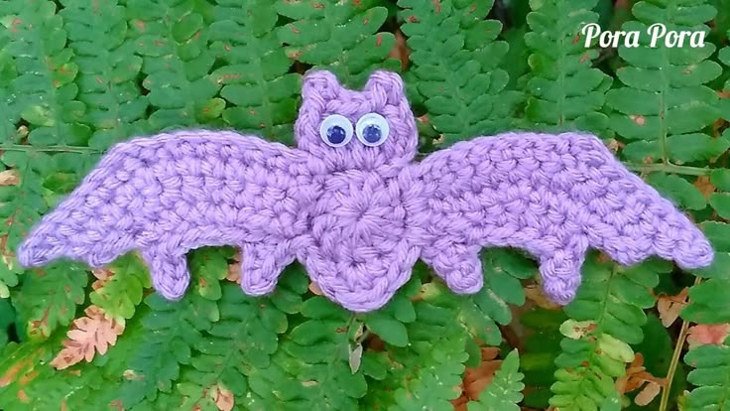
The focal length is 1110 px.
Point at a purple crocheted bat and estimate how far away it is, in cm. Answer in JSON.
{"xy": [365, 201], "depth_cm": 30.4}
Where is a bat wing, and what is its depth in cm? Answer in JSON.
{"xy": [184, 207], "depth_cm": 30.5}
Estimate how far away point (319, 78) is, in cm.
30.2
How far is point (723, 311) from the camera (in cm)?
31.0
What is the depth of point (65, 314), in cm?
33.0
